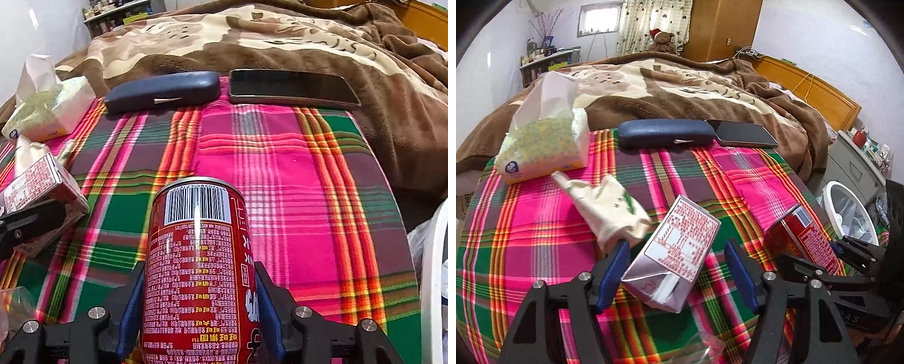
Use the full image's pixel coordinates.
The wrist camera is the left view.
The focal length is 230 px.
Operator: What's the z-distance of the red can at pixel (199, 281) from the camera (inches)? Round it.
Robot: 3
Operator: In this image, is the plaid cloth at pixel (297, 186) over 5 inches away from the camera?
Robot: Yes
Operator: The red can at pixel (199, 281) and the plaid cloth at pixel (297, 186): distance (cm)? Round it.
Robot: 11
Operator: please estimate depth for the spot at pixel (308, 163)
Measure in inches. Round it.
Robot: 7
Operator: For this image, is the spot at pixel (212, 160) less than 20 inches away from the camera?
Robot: Yes
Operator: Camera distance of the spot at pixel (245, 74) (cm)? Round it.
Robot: 28
